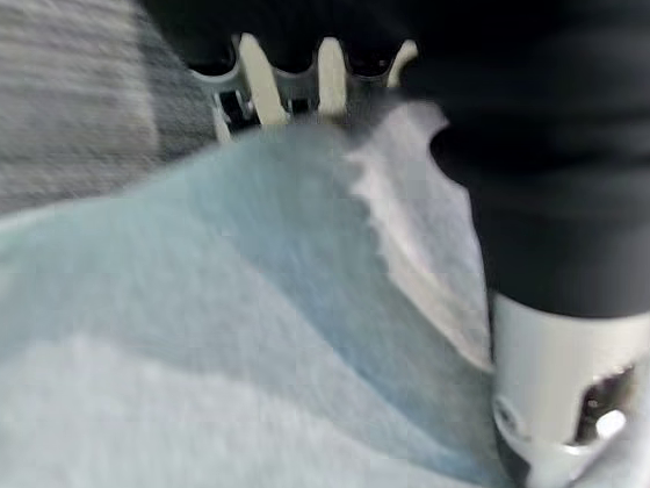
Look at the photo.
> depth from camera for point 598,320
About 6 cm.
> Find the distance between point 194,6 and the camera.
About 8 cm.
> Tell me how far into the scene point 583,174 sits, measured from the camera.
About 5 cm.
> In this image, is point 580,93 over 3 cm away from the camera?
Yes.
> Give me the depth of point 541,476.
About 8 cm.
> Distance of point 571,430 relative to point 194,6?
About 12 cm.
